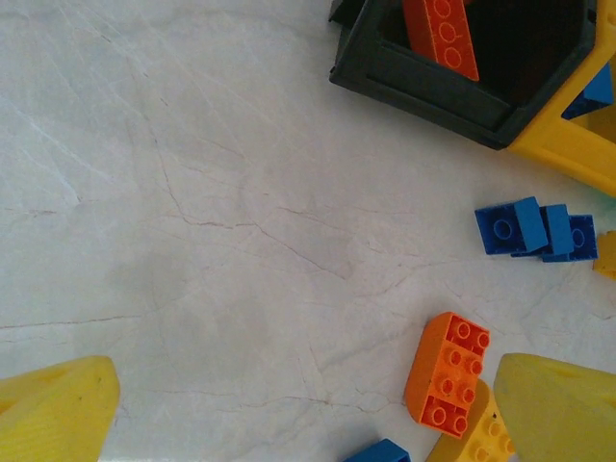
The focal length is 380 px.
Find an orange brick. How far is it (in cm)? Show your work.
Pixel: (448, 370)
Opposite edges: (430, 427), (461, 316)
Span in the image = √((461 − 430)² + (427 − 316)²) = 115 px
Actual span ≈ 6.3 cm
Depth = focal length × actual span ÷ span in the image = 380 × 6.3 ÷ 115 = 20.8 cm
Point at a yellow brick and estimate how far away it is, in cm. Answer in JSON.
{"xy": [476, 443], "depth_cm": 21.2}
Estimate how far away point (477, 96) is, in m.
0.21
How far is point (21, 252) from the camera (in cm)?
16.0
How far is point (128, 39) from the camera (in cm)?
18.5
